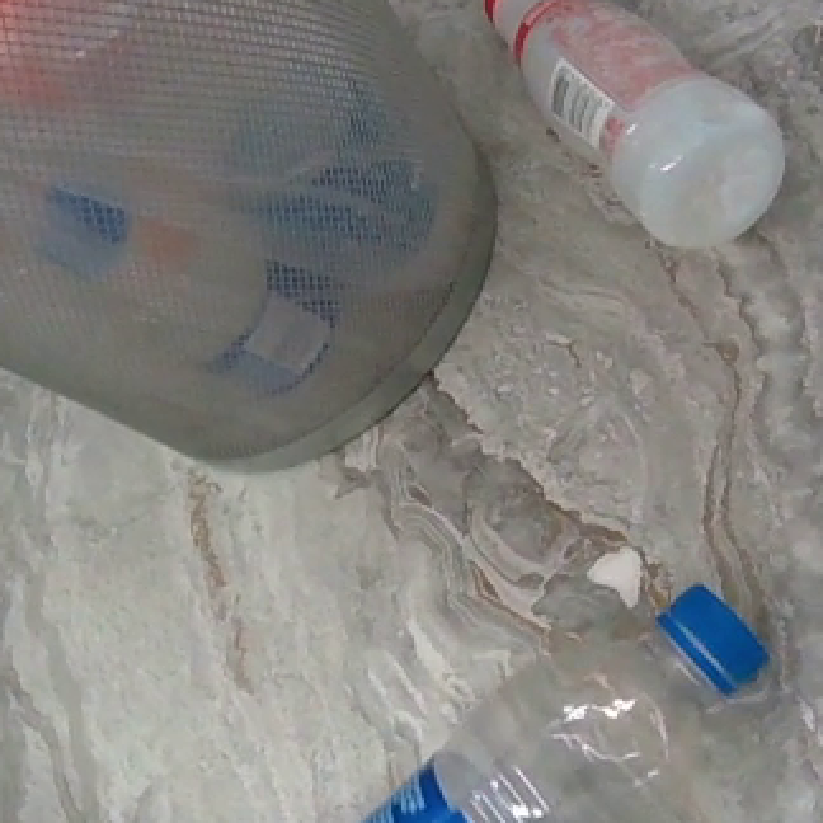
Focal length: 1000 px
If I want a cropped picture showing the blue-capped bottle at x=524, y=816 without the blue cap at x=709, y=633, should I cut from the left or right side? Right.
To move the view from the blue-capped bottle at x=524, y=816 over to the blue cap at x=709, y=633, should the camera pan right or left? Right.
